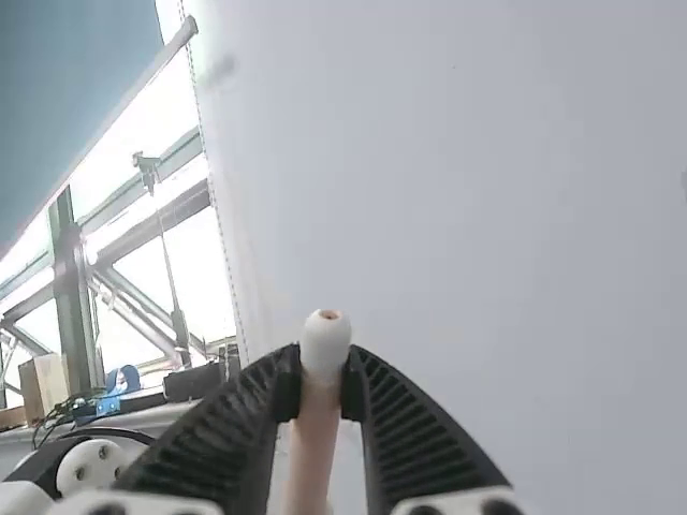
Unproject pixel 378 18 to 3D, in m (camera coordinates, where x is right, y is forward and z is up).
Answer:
(0.029, 0.574, 0.283)

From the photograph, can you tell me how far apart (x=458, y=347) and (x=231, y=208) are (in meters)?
0.43

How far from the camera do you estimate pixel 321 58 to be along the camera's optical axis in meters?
0.63

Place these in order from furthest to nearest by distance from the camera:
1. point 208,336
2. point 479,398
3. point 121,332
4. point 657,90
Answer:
point 121,332, point 208,336, point 479,398, point 657,90

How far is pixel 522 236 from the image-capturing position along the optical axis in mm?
463

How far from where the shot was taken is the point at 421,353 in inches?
21.04

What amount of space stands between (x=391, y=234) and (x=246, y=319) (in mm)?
294

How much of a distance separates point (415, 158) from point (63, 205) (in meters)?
1.41

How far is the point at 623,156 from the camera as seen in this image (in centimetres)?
40.9

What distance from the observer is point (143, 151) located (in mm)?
1184

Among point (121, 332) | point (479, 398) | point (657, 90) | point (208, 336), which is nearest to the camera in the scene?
point (657, 90)

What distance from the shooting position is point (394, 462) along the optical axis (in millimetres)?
88

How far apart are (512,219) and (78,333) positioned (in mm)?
1505

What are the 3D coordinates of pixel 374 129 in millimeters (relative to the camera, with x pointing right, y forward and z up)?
(24, 581, 155)

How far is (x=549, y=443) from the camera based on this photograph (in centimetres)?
45.2

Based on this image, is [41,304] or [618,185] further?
[41,304]

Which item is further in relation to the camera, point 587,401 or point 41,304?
point 41,304

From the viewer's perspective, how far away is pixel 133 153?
46.95 inches

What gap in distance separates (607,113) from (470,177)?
0.13 metres

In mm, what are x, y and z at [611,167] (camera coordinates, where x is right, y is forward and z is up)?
(220, 415, 77)

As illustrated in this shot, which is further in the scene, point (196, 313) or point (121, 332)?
point (121, 332)

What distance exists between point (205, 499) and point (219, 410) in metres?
0.02

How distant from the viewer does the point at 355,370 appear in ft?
0.39
